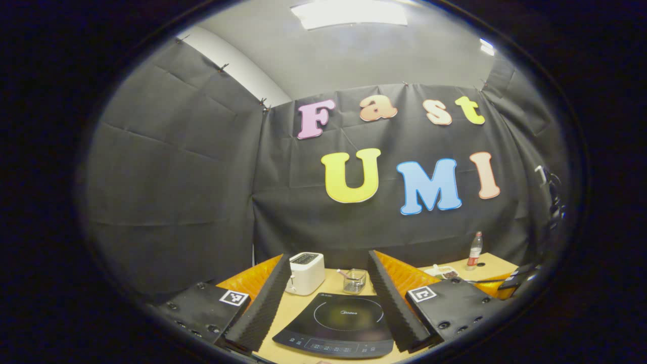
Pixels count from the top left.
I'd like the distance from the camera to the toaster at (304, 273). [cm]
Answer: 54.5 centimeters.
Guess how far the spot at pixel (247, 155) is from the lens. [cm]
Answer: 109.9 centimeters.
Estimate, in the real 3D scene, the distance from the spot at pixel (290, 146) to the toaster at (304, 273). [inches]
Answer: 36.9 inches.
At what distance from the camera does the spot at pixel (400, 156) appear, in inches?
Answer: 33.7 inches.
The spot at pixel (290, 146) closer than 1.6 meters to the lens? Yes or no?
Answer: Yes.
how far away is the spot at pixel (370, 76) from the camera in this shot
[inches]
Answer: 83.8 inches.
